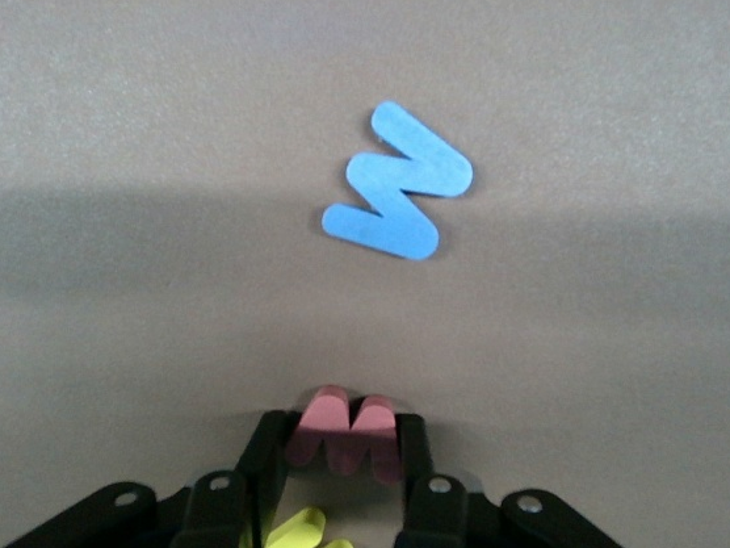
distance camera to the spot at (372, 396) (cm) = 15.3
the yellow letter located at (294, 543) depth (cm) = 15.6
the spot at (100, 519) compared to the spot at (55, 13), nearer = spot at (100, 519)
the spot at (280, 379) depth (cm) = 15.4
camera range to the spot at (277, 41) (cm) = 13.6
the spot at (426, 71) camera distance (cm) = 13.7
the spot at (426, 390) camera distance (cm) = 15.3
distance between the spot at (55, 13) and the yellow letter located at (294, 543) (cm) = 16.5
